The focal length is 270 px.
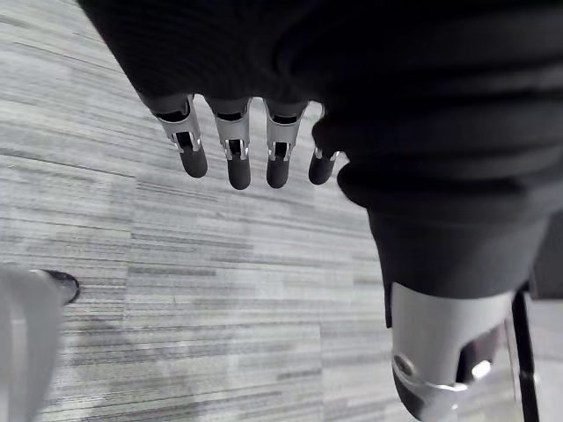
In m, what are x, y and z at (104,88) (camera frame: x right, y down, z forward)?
(-0.386, -0.277, 0.558)

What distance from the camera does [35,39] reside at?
51.7 cm

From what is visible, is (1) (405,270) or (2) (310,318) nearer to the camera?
(1) (405,270)

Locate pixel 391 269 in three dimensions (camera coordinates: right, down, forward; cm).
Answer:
(4.3, 2.1, 11.0)

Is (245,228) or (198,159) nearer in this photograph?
(198,159)

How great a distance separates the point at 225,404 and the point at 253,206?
427mm

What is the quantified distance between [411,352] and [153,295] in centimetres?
51.9

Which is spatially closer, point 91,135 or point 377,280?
point 91,135

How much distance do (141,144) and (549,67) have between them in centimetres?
64.4

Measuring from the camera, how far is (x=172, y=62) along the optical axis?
62mm

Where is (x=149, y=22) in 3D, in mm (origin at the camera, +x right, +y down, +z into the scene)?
(-27, -39, 52)

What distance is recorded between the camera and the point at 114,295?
1.611 ft

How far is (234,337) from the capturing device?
1.871 ft

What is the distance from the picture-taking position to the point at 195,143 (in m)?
0.122

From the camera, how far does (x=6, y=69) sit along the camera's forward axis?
486 mm

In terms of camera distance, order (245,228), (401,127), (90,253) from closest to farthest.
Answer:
(401,127) → (90,253) → (245,228)

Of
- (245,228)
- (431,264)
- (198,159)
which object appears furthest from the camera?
(245,228)

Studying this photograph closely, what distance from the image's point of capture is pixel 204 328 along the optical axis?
0.548m

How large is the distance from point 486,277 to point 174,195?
58.3 cm

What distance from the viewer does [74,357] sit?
447mm

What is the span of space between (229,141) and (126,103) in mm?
578

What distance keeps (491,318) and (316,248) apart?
0.618m

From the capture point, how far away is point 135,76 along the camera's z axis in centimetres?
6.9
